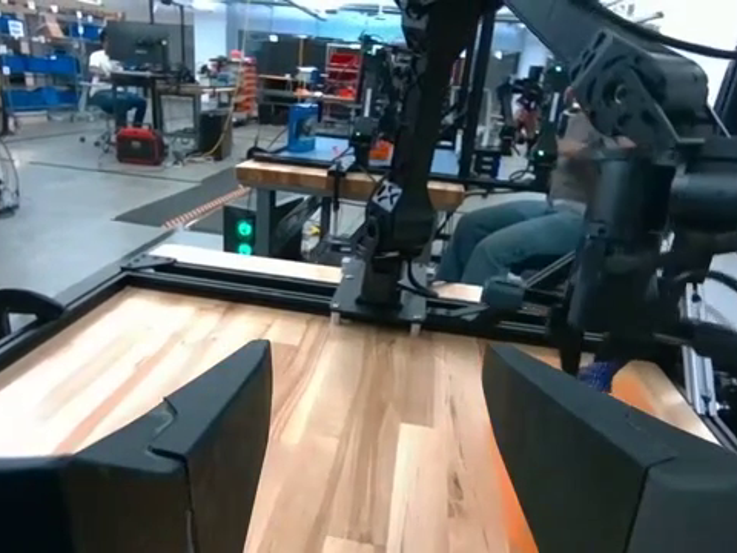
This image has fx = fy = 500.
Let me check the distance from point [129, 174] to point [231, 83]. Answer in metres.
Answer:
1.39
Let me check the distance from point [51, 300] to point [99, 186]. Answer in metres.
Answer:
4.50
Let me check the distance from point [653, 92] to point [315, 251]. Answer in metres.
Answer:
2.32
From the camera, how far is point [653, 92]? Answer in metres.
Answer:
0.36
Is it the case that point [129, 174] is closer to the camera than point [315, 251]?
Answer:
No
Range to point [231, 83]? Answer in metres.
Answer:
5.00
